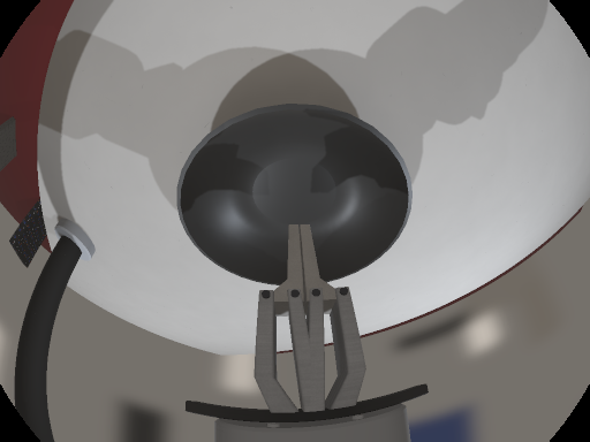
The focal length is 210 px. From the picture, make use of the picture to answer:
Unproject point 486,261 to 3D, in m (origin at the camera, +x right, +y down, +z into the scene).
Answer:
(0.388, 0.083, 0.292)

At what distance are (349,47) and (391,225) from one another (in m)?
0.134

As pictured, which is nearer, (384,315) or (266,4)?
(266,4)

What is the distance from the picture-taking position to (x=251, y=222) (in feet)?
0.632

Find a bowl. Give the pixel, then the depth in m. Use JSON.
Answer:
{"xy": [294, 187], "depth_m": 0.168}

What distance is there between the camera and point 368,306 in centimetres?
37.2

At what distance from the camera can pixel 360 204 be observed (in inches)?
6.82

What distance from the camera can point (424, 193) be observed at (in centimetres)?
17.8

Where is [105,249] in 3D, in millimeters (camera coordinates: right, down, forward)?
(-307, 46, 239)

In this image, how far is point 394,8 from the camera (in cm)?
7.1

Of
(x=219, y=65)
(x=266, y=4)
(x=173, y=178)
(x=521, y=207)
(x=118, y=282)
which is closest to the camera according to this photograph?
(x=266, y=4)

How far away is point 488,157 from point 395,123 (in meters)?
0.122

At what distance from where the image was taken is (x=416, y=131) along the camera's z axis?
5.29 inches

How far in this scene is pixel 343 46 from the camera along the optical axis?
0.095 metres

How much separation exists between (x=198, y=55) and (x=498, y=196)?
339mm

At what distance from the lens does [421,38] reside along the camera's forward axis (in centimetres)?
8.3

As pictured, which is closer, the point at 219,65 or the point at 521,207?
the point at 219,65

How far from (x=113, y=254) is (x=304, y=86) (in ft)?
1.183
